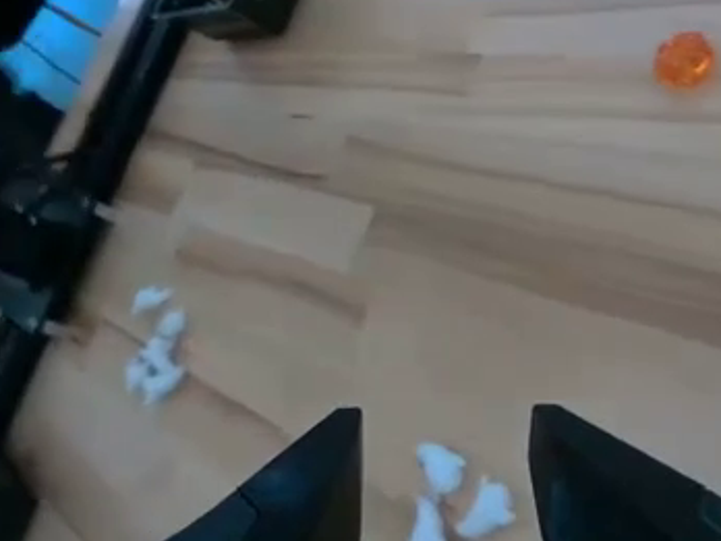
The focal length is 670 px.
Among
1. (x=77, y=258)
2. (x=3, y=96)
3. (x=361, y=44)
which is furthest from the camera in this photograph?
(x=77, y=258)

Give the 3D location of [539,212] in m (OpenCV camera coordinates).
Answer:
(0.083, -0.027, 0.311)

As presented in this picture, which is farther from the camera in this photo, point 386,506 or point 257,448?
point 257,448

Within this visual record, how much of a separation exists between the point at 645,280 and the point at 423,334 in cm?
10.8

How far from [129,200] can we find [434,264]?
0.333m

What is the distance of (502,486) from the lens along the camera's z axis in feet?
0.866

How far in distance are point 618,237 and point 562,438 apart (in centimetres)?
21.1

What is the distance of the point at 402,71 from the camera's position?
410mm

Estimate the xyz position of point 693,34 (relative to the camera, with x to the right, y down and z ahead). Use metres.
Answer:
(0.140, -0.099, 0.282)

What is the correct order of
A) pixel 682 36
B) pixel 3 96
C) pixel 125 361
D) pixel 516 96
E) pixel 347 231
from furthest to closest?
pixel 125 361 > pixel 347 231 > pixel 516 96 > pixel 682 36 > pixel 3 96

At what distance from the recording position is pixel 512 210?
321 millimetres

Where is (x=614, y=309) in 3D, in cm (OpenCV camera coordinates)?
(10.4, 1.6, 27.0)

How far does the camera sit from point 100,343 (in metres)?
0.525

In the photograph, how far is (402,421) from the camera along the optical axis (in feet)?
1.038

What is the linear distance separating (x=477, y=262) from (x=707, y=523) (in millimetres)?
262

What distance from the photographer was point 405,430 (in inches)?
12.36

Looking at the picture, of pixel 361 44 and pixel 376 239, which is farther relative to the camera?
pixel 361 44

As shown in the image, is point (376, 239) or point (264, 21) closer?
point (376, 239)

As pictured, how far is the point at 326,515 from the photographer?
0.069 m

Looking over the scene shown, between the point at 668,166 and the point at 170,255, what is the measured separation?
35.2 centimetres

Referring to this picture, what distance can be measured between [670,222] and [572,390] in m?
0.079

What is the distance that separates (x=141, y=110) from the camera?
1.983ft

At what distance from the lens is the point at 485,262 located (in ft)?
1.048
